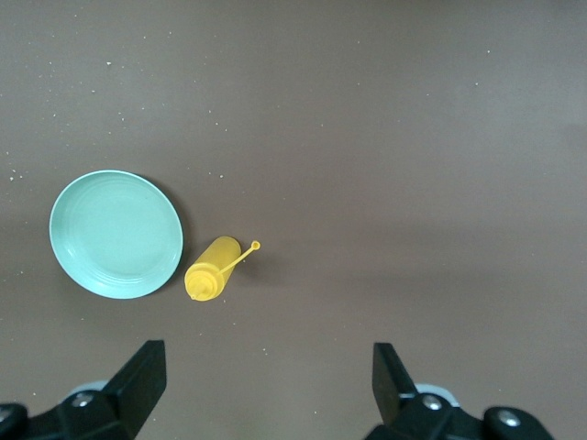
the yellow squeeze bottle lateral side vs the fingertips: Left.
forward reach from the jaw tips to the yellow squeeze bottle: 24.4cm.
